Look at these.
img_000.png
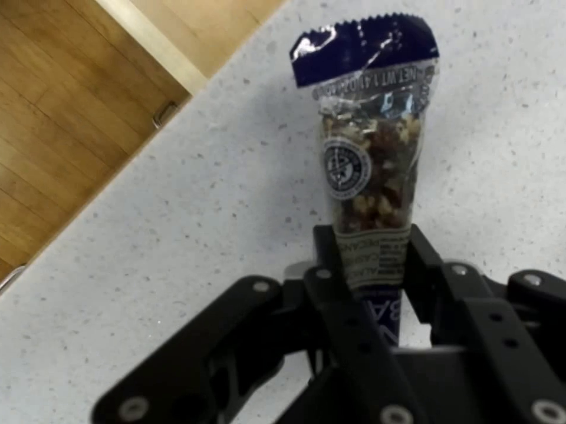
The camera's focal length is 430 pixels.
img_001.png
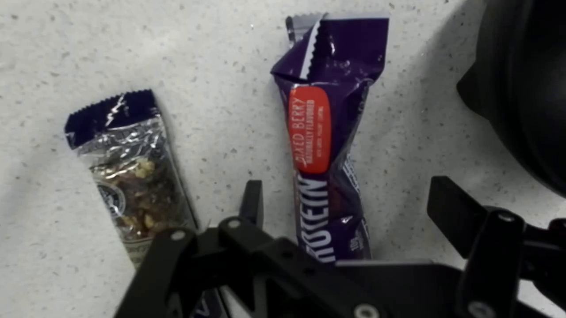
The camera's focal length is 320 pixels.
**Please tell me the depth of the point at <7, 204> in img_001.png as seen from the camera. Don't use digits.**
Seventeen centimetres.

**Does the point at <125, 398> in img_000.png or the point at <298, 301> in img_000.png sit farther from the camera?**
The point at <298, 301> in img_000.png.

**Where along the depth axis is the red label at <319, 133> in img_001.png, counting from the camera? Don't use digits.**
Thirteen centimetres.

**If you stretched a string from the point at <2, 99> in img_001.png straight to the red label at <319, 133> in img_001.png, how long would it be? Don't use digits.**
Fifteen centimetres.

